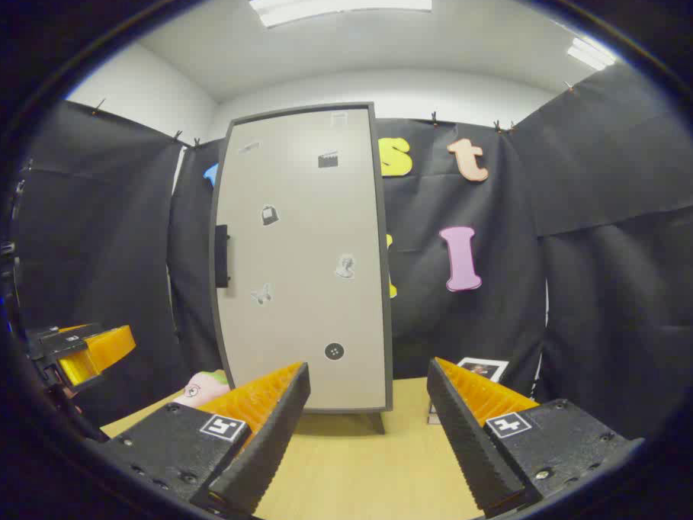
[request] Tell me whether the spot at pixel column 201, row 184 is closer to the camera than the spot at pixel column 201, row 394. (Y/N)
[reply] N
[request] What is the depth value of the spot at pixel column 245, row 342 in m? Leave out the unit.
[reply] 0.474
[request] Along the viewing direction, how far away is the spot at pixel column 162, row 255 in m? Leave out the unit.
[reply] 0.998
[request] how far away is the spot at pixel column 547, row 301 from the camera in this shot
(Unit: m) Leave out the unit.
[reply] 0.739
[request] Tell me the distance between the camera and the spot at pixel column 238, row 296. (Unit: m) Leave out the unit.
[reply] 0.481
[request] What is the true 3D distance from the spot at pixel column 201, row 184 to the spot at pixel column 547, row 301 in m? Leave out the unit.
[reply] 1.805
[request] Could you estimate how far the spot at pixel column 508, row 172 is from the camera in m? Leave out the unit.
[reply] 0.870
